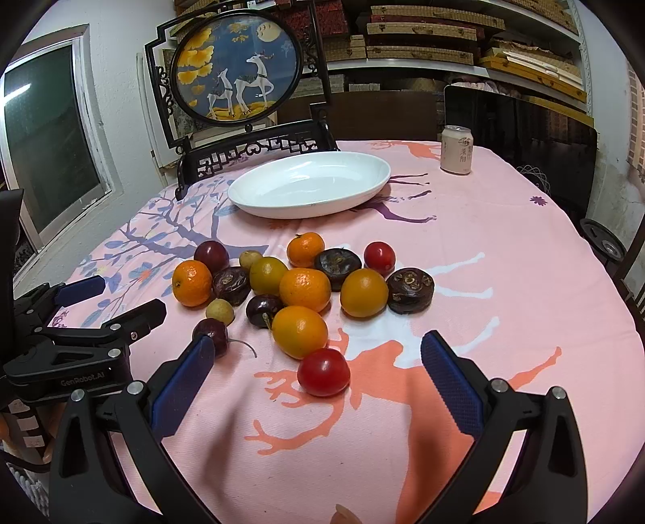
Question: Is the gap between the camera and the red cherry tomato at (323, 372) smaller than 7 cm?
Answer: no

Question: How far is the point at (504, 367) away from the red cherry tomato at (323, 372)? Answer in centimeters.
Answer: 13.2

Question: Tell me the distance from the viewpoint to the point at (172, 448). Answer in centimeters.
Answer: 11.2

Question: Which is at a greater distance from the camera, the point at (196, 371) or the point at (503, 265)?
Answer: point at (503, 265)

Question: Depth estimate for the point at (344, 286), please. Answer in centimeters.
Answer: 18.9

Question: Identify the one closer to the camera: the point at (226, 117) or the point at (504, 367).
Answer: point at (504, 367)

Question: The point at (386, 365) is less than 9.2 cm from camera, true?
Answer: no

